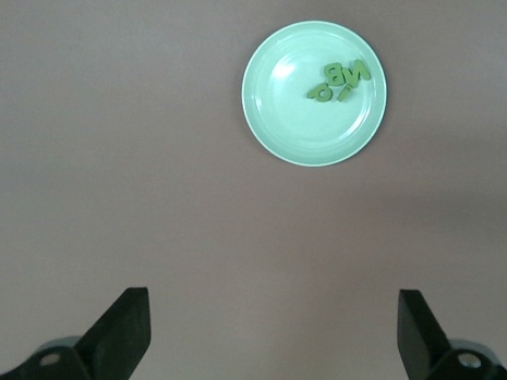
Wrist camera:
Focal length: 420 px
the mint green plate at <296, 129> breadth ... 20 cm
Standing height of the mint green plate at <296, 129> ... 2 cm
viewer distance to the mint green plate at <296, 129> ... 61 cm
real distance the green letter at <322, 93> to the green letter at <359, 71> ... 6 cm
